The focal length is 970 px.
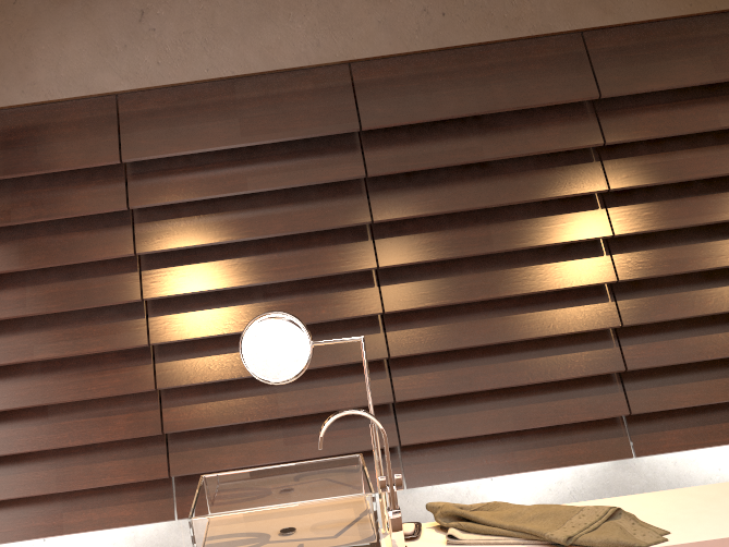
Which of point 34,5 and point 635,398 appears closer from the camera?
point 34,5

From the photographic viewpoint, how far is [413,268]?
4108mm

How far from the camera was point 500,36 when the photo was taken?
13.3ft

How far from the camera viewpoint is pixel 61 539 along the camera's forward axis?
163 inches

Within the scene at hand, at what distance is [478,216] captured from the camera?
4111 millimetres

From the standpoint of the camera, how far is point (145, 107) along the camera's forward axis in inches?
157

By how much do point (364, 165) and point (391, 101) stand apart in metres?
0.29

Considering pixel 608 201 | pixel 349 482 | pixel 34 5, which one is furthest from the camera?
pixel 608 201

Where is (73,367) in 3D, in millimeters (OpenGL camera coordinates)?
(-1226, -396, -3992)

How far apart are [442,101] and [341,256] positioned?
0.75 m

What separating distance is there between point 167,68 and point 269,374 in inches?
79.1

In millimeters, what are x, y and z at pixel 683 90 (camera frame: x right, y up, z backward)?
(1323, 756, -4160)

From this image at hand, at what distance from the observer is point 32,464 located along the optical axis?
13.1ft

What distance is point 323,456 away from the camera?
4.05 m

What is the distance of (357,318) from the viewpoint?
13.5 feet

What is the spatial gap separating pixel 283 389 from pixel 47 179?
51.9 inches

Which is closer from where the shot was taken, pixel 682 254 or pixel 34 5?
pixel 34 5

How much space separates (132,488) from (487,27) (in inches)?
96.0

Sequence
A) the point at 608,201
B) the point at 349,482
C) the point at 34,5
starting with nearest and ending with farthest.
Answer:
the point at 349,482 → the point at 34,5 → the point at 608,201

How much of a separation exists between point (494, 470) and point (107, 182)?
6.64 feet

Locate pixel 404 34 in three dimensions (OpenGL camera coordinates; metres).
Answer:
(0.16, 0.98, -4.02)

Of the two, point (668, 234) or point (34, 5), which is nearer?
point (34, 5)

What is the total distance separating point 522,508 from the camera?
2338mm
